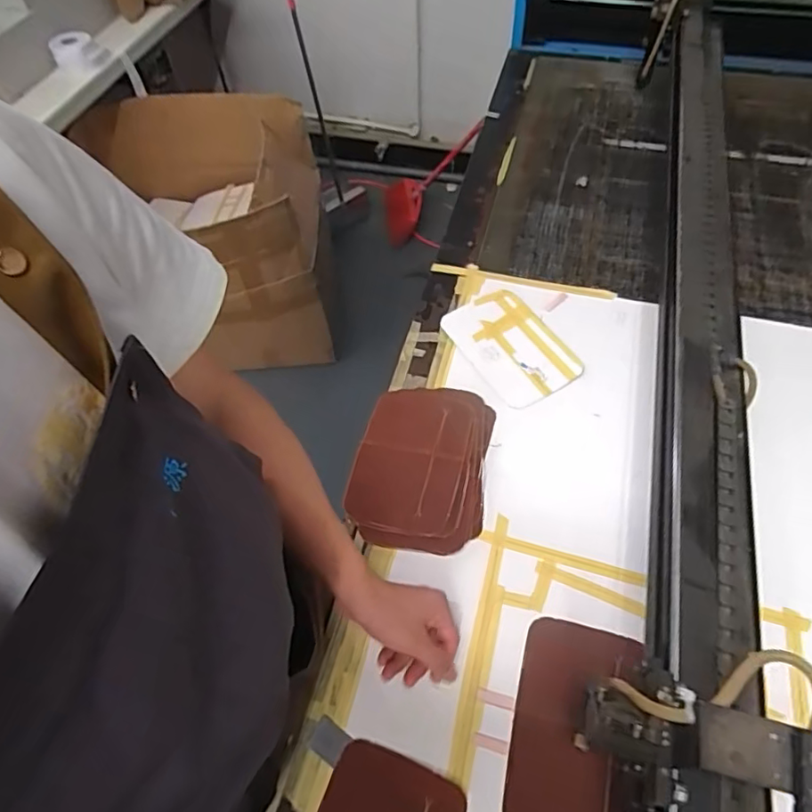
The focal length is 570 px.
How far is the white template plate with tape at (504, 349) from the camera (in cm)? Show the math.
Endpoints: (468, 303), (553, 394)
Physical size ≈ 18.7 cm
Size in pixels = √((553 - 468)² + (394 - 303)²) = 125 px
Depth = focal length × physical size / size in pixels = 570 × 18.7 / 125 = 85.3 cm
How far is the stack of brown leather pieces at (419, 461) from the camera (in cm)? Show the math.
Endpoints: (422, 387), (422, 552)
Physical size ≈ 21.3 cm
Size in pixels = 552 - 387 = 165 px
Depth = focal length × physical size / size in pixels = 570 × 21.3 / 165 = 73.6 cm
